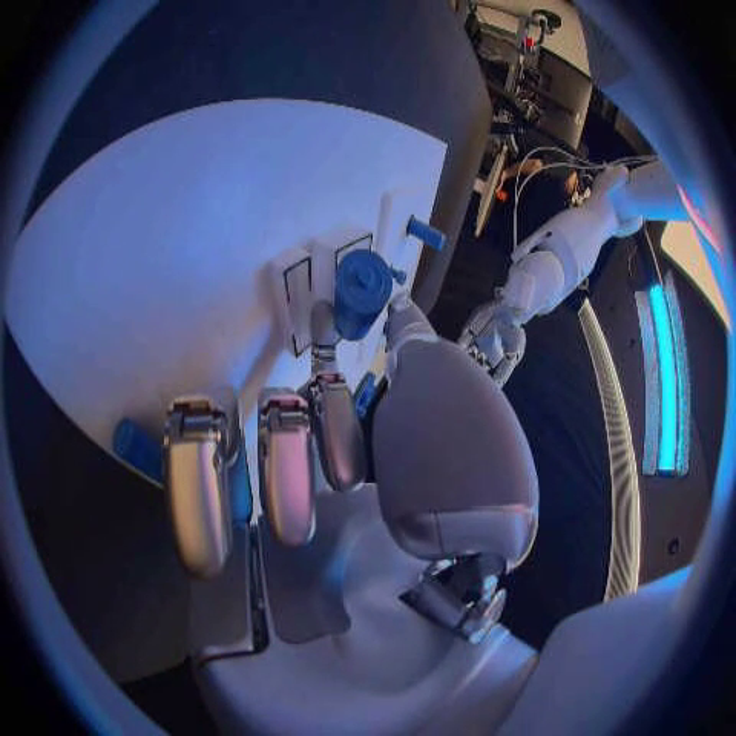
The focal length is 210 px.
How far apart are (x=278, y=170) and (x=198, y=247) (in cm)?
4.7

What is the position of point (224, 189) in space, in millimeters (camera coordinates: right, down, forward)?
(-57, -59, 62)

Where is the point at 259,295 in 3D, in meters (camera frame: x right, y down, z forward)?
(-0.057, -0.032, 0.104)

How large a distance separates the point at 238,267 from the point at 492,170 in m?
1.72

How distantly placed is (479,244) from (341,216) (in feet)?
7.04

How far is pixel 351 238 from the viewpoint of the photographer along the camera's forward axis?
4.96 inches

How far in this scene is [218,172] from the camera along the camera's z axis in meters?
0.06

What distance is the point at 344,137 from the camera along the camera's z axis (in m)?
0.10

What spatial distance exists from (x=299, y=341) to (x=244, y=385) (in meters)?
0.04

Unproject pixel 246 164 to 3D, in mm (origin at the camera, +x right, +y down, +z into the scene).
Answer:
(-50, -70, 64)

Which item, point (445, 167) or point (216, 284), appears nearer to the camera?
point (216, 284)

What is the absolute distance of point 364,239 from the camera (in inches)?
5.19

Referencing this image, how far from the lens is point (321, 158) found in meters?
0.09

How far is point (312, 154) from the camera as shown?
86 mm

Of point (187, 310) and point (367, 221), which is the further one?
point (367, 221)

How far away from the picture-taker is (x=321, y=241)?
119mm

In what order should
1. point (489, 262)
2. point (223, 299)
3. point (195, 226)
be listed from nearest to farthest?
point (195, 226), point (223, 299), point (489, 262)

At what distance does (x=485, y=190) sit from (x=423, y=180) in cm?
147.9

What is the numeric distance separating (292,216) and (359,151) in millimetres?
63

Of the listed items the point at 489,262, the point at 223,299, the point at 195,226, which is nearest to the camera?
the point at 195,226

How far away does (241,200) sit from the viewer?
0.231 ft

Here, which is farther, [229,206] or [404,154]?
[404,154]

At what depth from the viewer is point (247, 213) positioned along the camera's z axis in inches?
3.01
